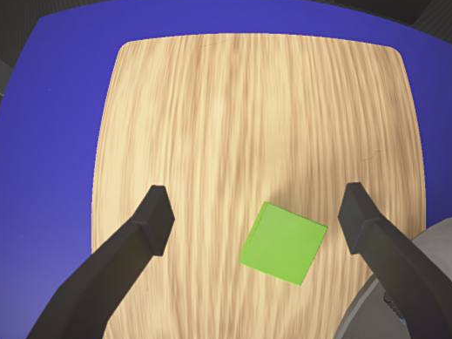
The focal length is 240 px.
Left or right: which way must the jaws travel to line up with the block? Tell me briefly. -> The answer is right.
how far sideways is pixel (108, 91) from the tool tip
Answer in cm. Tell me briefly. -> 12.5 cm left to line up with pixel (108, 91).
Quick check: pixel (11, 178) or pixel (72, 220), which is closer to the claw? Tell me briefly. -> Pixel (72, 220) sits closer.
